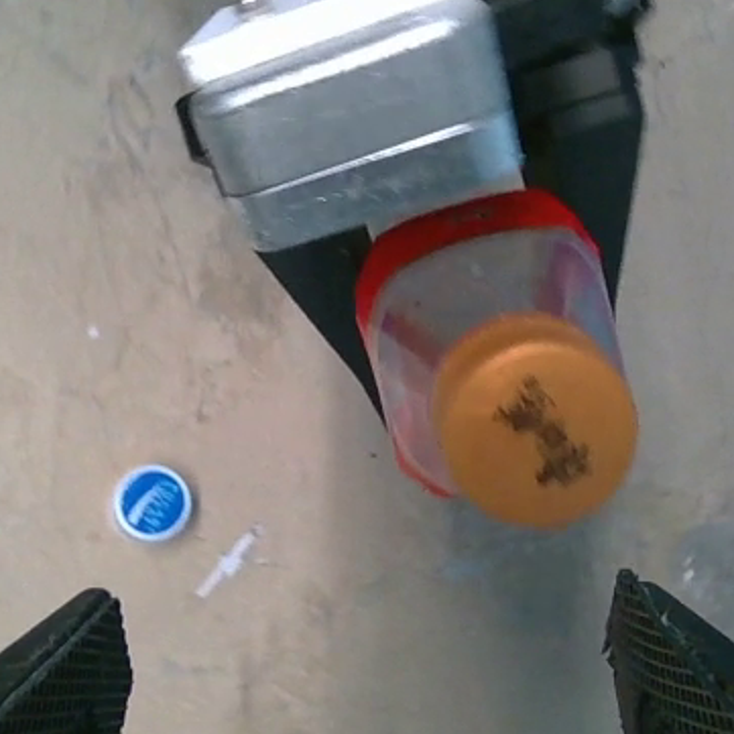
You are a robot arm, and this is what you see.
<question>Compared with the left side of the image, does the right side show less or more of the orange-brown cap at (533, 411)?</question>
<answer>more</answer>
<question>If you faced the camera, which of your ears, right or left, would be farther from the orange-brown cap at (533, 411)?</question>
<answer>right</answer>
